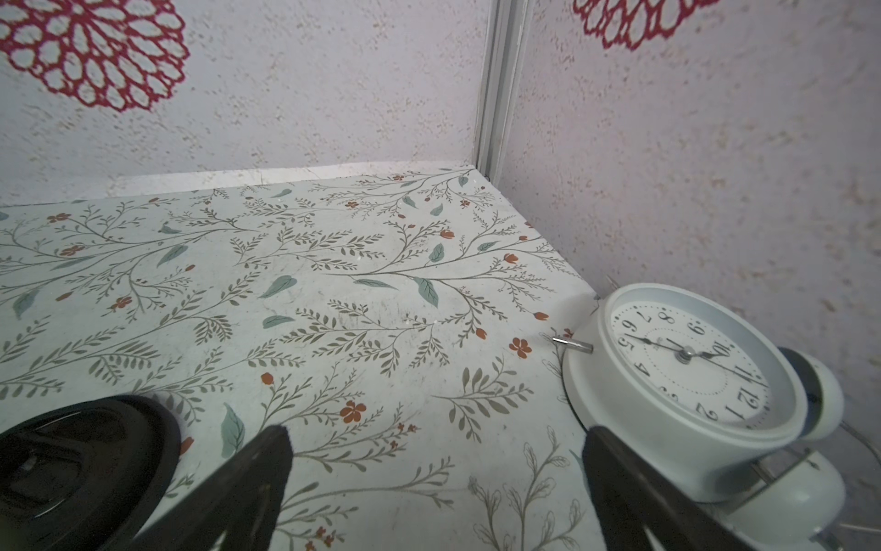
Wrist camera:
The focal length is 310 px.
- Does moving the gripper forward 2 in result in the fingertips passing the black round lid at (90, 458)?
A) Yes B) No
- A)
- The white alarm clock at (683, 379) is where the black round lid at (90, 458) has to end up. Which way does it move, left or right?
A) right B) left
- A)
- Would moving the gripper ahead by 1 in carry its fingertips past the white alarm clock at (683, 379)?
A) No B) Yes
- A)
